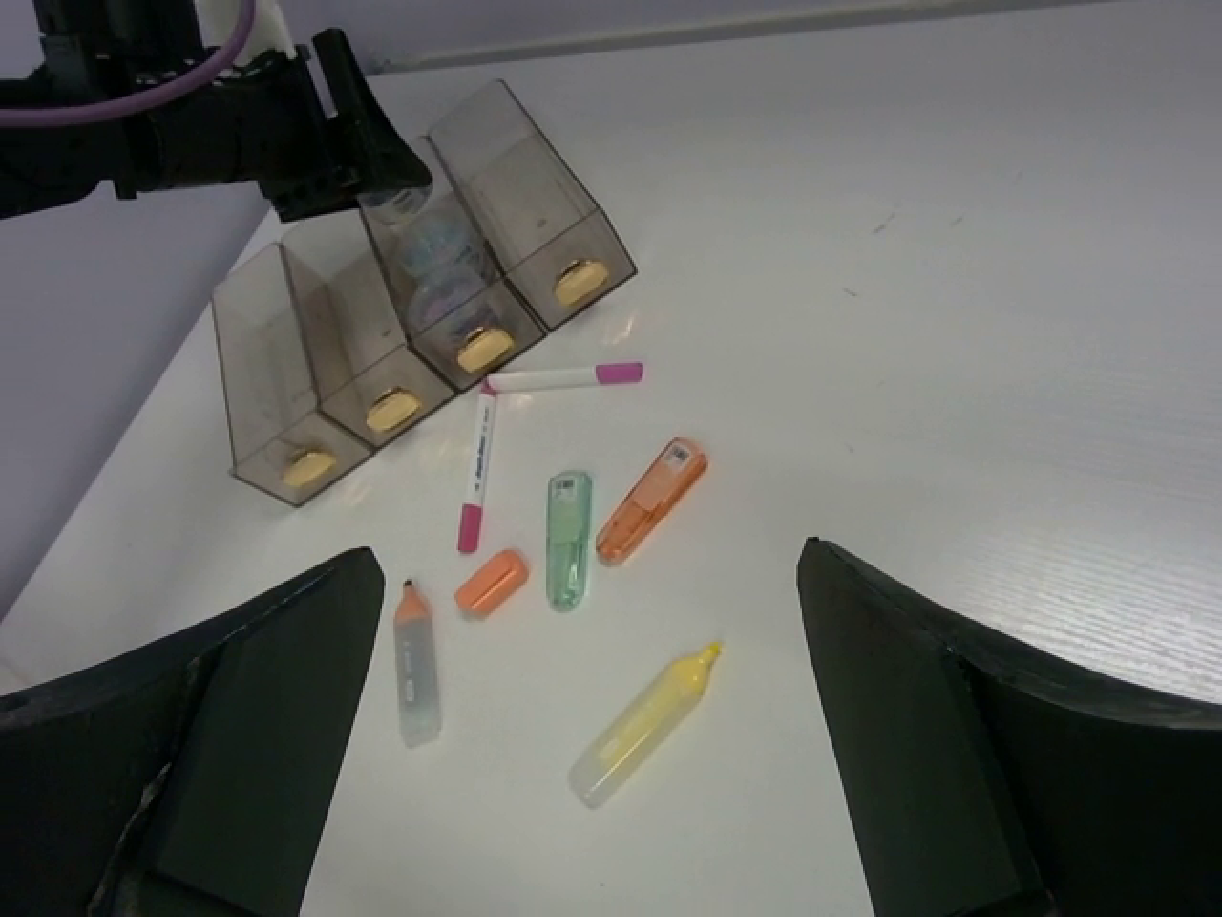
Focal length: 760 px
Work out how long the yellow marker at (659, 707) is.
~10.5 cm
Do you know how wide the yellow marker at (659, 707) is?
~2.4 cm
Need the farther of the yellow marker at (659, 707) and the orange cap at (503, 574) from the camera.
the orange cap
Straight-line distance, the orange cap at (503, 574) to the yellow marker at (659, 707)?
~12.9 cm
